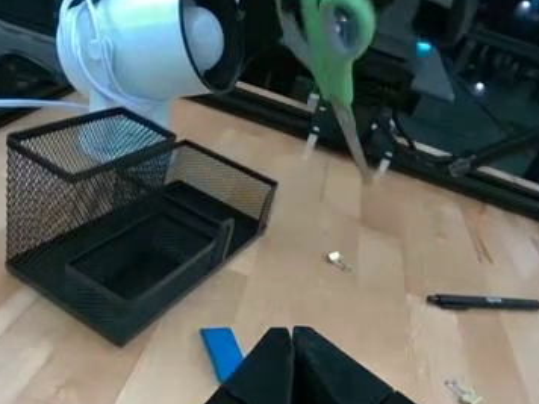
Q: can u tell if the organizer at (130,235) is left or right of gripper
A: left
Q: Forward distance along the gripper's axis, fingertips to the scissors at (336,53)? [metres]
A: 0.255 m
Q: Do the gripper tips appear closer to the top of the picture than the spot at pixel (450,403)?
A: yes
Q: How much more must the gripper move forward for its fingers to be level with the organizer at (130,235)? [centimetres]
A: 25.2 cm
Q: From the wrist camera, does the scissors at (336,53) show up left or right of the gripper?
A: right
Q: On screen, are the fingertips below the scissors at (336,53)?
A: yes
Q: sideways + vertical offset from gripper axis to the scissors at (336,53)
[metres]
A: 0.054 m right and 0.075 m up
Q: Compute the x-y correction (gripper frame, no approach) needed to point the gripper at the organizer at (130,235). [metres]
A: 0.091 m left and 0.050 m down
